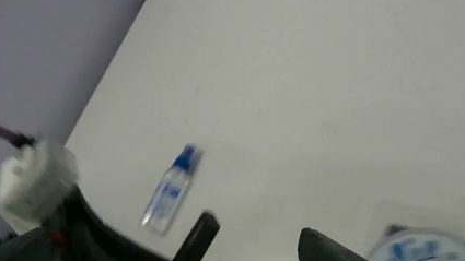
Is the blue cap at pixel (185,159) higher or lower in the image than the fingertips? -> higher
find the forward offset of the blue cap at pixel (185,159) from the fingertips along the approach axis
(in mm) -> 321
